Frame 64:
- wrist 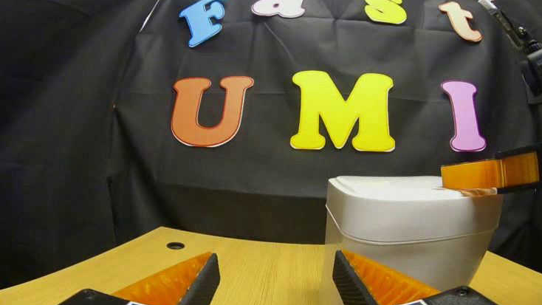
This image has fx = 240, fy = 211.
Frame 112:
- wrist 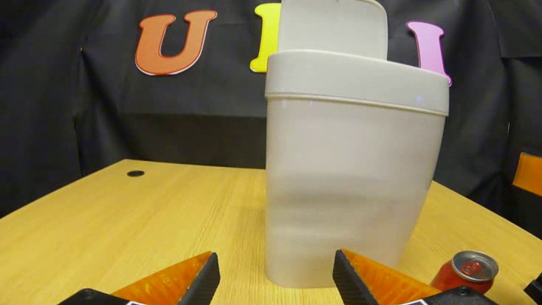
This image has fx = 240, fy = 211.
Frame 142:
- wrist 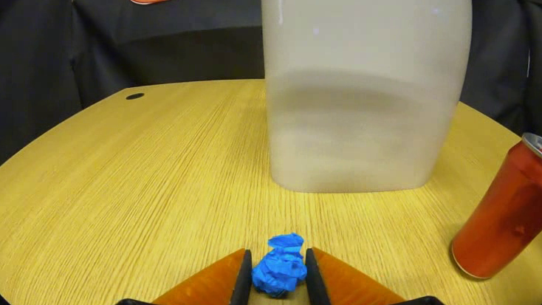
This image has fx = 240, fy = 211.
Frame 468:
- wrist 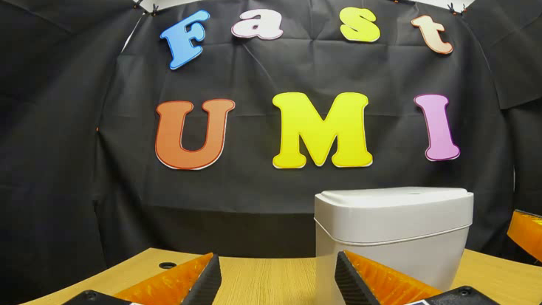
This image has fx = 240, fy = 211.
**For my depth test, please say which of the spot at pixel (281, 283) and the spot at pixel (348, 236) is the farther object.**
The spot at pixel (281, 283).

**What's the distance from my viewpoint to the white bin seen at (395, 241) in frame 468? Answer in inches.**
The camera is 7.4 inches from the white bin seen at (395, 241) in frame 468.

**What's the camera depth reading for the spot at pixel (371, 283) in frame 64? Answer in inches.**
3.9 inches or so.

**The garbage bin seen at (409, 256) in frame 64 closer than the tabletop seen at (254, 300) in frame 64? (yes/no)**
yes

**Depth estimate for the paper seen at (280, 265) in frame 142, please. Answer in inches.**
The depth is 4.7 inches.

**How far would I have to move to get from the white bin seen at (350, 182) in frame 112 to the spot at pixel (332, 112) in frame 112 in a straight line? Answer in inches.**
That's roughly 2.8 inches.

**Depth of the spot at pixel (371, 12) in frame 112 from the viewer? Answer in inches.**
I'd estimate 11.9 inches.

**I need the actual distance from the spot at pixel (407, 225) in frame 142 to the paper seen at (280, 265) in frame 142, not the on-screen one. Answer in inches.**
Looks like 4.8 inches.

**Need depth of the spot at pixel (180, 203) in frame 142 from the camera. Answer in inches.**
Roughly 7.6 inches.

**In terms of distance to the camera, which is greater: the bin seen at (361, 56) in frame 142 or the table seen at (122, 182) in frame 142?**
My answer is the table.

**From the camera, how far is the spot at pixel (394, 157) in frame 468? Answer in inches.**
Close to 28.5 inches.

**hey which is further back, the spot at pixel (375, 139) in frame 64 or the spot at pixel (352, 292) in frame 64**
I think the spot at pixel (375, 139) in frame 64.

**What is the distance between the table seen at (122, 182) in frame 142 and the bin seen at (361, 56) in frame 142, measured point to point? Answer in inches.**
About 10.2 inches.

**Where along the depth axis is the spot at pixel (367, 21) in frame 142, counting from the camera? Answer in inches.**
Its depth is about 4.9 inches.

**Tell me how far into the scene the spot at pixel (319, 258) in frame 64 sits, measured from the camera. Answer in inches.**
Roughly 21.4 inches from the viewpoint.

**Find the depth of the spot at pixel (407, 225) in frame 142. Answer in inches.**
Its depth is about 6.6 inches.

